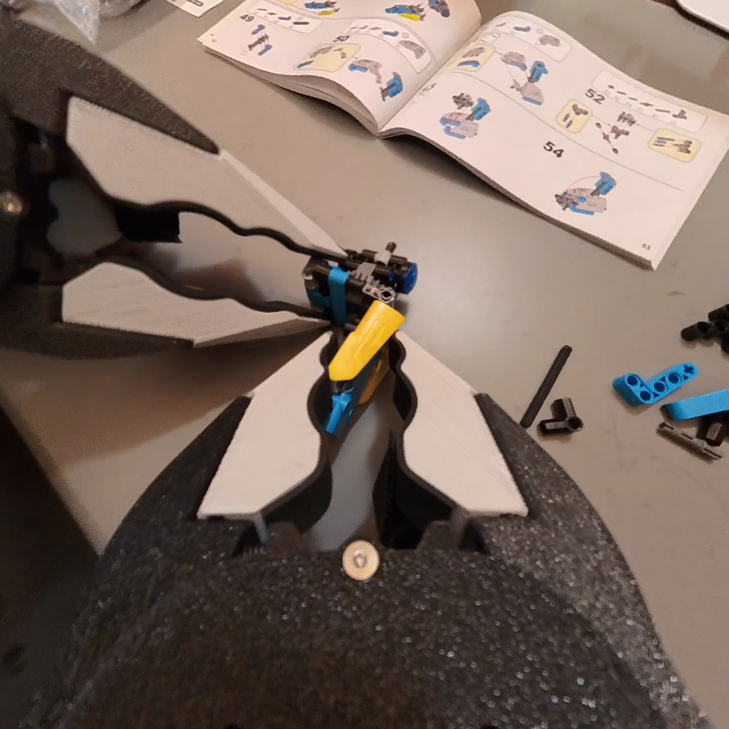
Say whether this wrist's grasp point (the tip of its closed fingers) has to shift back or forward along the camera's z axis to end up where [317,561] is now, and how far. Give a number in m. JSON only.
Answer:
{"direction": "back", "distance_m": 0.101}

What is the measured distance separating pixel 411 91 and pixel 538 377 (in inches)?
8.18

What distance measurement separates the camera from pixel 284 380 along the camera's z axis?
100mm

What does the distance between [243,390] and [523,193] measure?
19.6 centimetres

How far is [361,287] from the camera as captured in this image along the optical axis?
0.439 feet

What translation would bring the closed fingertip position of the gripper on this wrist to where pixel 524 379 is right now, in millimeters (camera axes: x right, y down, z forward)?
(81, 22, 0)

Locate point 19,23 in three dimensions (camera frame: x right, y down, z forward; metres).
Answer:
(-0.093, -0.092, 0.082)

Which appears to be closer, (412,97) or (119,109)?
(119,109)

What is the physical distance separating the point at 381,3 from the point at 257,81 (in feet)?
0.343

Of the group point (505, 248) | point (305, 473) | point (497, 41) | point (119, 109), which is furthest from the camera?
point (497, 41)

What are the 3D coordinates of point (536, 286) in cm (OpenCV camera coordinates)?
(9.4, -4.3, 16.7)

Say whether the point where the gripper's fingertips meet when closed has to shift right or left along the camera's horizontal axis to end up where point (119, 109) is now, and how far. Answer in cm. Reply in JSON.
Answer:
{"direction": "left", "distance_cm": 7.5}

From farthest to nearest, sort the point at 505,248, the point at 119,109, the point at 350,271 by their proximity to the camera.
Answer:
the point at 505,248
the point at 350,271
the point at 119,109

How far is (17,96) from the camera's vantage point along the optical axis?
0.086 metres

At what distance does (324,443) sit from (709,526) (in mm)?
170

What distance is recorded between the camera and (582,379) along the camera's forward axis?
5.93 inches

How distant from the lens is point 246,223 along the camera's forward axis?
4.70 inches

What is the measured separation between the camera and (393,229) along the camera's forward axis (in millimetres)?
185

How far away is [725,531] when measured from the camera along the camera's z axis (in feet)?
0.419

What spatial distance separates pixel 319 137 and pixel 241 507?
23.7 cm

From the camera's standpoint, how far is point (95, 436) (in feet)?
0.519

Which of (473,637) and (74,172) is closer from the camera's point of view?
(473,637)

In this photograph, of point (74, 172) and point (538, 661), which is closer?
point (538, 661)

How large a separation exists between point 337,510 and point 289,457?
0.263 feet

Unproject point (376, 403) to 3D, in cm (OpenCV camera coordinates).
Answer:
(0.6, 1.9, 15.4)

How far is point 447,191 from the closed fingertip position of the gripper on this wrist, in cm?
11.3

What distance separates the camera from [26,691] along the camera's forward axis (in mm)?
111
